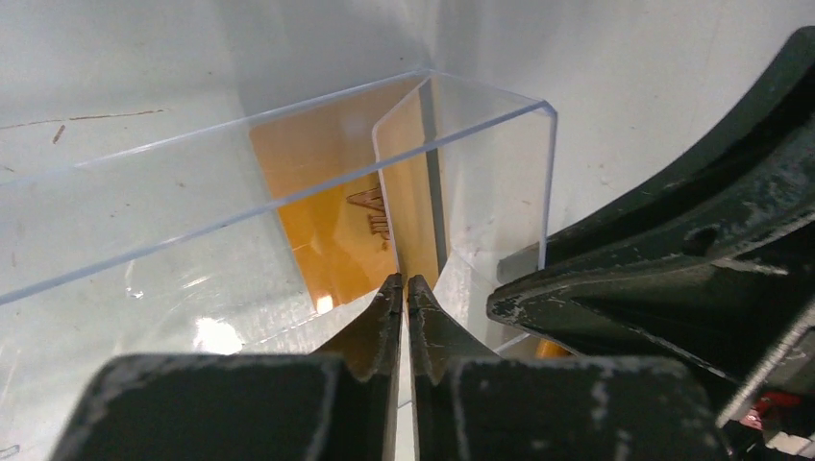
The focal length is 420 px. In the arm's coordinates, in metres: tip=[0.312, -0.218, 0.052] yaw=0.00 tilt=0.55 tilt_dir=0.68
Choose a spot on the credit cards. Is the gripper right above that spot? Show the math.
Credit cards: at (332, 235)
Where the gripper would land: (392, 265)
Offset right in the picture ≈ -0.018 m
Offset up in the picture ≈ 0.011 m
Picture right, in the arm's axes = (cos(yaw), sin(yaw)) = (cos(0.00), sin(0.00)) = (1.000, 0.000)
Picture up, in the arm's axes = (-sin(yaw), cos(yaw)) = (0.000, 1.000)
Move = offset right × picture right + offset up × picture up = -0.018 × (1.000, 0.000) + 0.011 × (0.000, 1.000) = (-0.018, 0.011) m
Goal = tip + move = (0.312, -0.218) + (-0.018, 0.011) = (0.294, -0.207) m
Distance to move = √((-0.018)² + 0.011²) = 0.021 m
Lined up (within 0.02 m)? 0.021 ≥ 0.02, so no
